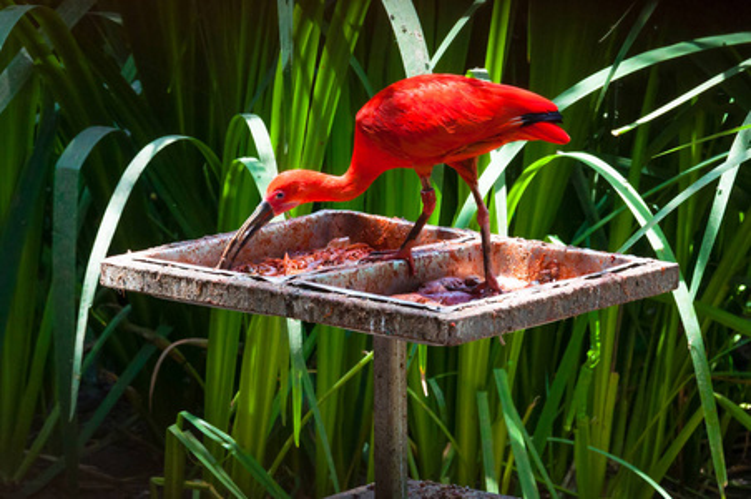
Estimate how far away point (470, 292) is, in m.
6.30
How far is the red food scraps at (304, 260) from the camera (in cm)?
649.0
